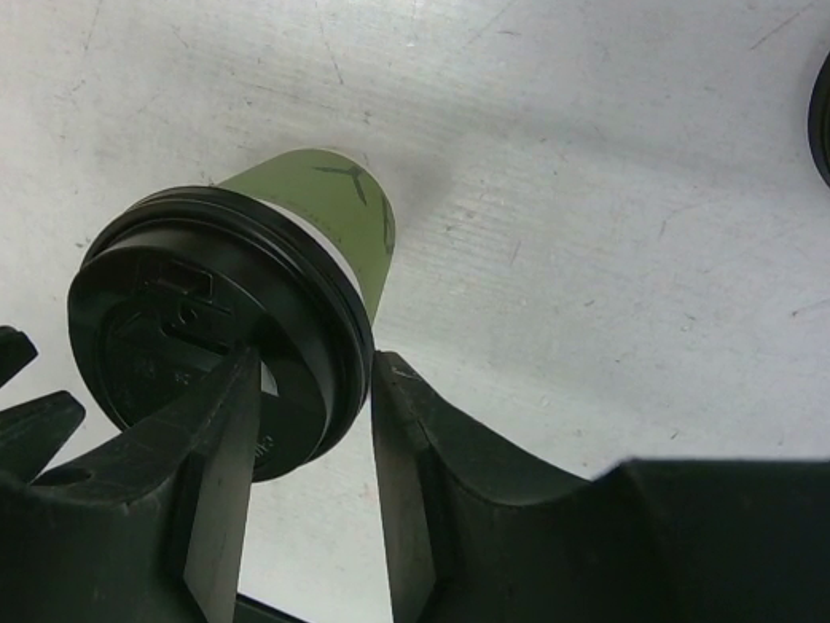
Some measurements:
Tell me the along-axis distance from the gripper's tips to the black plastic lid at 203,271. About 1.5 cm.
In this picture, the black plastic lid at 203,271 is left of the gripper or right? Left!
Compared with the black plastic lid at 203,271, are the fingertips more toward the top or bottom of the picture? Bottom.
